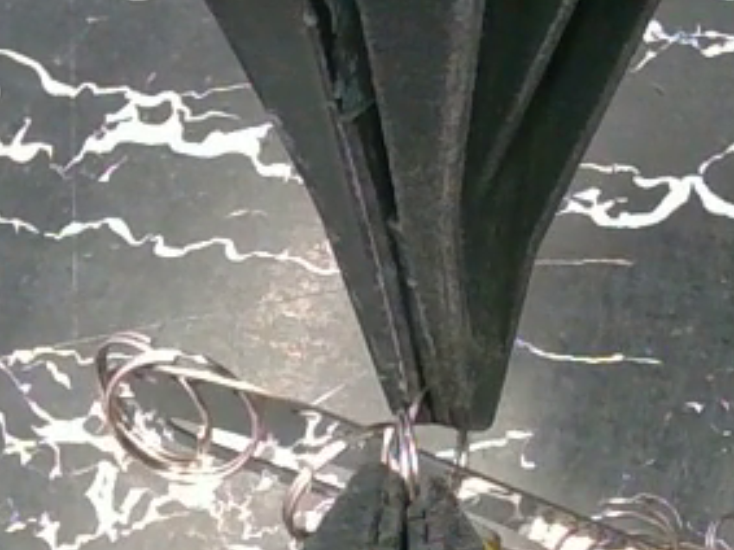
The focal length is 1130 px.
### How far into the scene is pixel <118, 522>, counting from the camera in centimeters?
32 centimetres

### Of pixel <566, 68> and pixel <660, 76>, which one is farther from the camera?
Pixel <660, 76>

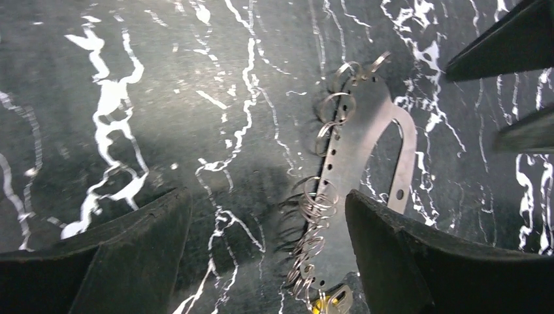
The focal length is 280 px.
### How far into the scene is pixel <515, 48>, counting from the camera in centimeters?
16 centimetres

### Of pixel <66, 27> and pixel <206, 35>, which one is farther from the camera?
Pixel <206, 35>

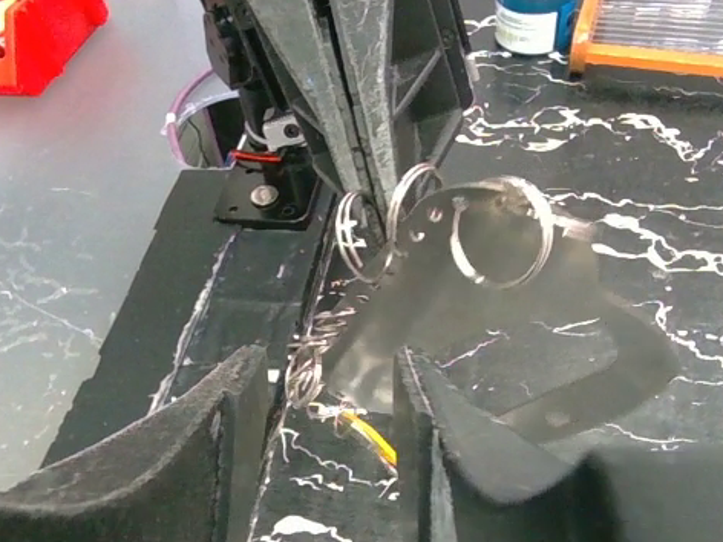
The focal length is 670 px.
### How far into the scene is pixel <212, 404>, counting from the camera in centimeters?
10 centimetres

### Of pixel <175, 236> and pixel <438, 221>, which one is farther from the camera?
Pixel <175, 236>

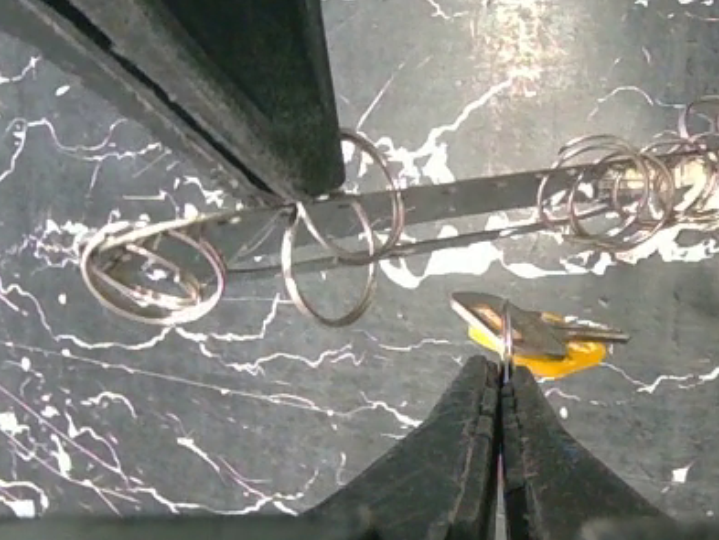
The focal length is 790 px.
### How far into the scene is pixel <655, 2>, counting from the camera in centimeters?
23 centimetres

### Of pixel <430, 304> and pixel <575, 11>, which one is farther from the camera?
Pixel <430, 304>

